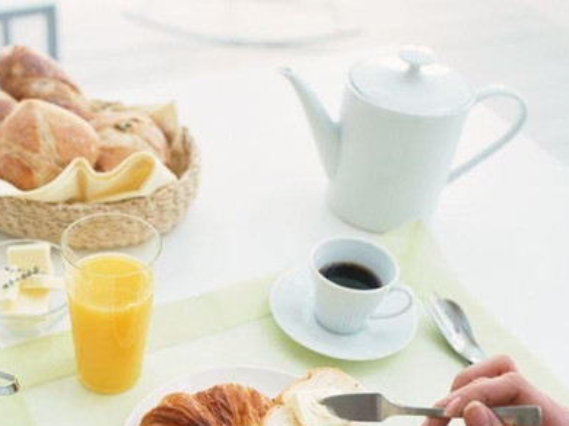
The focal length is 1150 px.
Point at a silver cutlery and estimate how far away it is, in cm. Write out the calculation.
Pixel: (385, 410)
Edge pixels: (321, 401), (540, 416)
Apparent size = √((540 - 321)² + (416 - 401)²) = 220 px
Actual size ≈ 16.3 cm
Depth = focal length · actual size / apparent size = 1150 · 16.3 / 220 = 85.2 cm
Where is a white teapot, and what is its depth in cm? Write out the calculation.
Pixel: (396, 137)
Edge pixels: (328, 196), (463, 79)
Apparent size = √((463 - 328)² + (196 - 79)²) = 179 px
Actual size ≈ 16.5 cm
Depth = focal length · actual size / apparent size = 1150 · 16.5 / 179 = 106.0 cm
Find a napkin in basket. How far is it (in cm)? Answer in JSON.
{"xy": [82, 172], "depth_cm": 106.0}
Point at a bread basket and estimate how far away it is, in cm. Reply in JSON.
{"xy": [69, 212], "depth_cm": 105.7}
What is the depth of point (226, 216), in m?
1.146
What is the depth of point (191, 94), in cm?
133.3
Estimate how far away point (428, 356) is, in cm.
99.7
